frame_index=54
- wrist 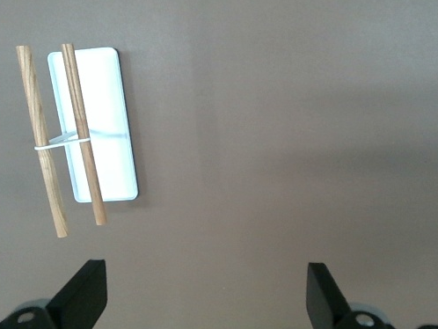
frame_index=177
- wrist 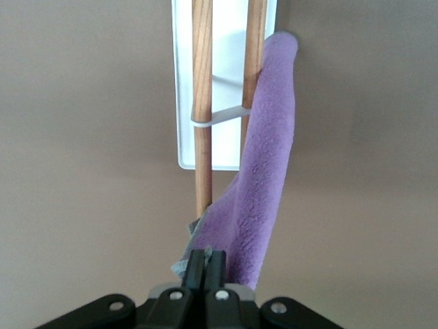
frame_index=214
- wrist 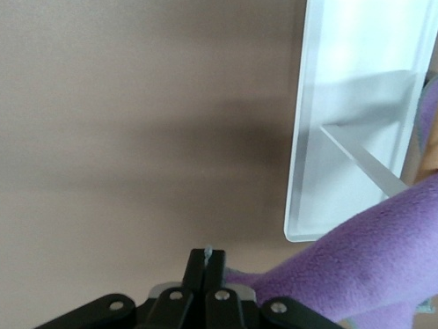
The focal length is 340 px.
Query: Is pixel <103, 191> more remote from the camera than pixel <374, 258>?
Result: Yes.
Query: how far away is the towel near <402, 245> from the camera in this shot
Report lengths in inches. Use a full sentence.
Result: The camera sees the towel near <402, 245> at a depth of 5.9in.
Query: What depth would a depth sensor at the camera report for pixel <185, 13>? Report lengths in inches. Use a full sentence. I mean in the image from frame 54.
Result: From the lens, pixel <185, 13> is about 19.1in away.
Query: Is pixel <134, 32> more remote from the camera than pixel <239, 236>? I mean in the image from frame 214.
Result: No.
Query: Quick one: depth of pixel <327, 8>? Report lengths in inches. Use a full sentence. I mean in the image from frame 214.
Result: By my estimate, pixel <327, 8> is 9.8in from the camera.
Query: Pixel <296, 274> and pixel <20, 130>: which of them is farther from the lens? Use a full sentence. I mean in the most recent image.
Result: Given pixel <296, 274> and pixel <20, 130>, the farther one from the lens is pixel <20, 130>.
